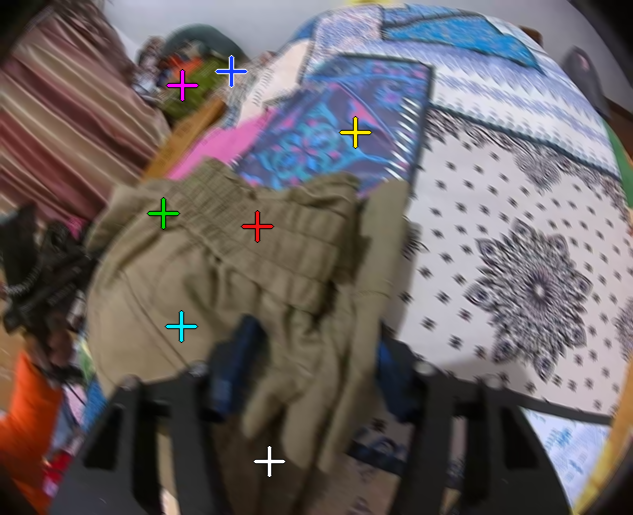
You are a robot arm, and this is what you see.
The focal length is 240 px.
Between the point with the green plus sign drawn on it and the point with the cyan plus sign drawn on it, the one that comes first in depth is the point with the cyan plus sign drawn on it.
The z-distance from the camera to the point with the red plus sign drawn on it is 13.4 centimetres.
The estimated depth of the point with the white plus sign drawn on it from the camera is 8.9 centimetres.
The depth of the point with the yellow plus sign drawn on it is 19.4 centimetres.
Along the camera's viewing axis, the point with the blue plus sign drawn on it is 127.1 centimetres out.
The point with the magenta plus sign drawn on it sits 106.4 centimetres from the camera.
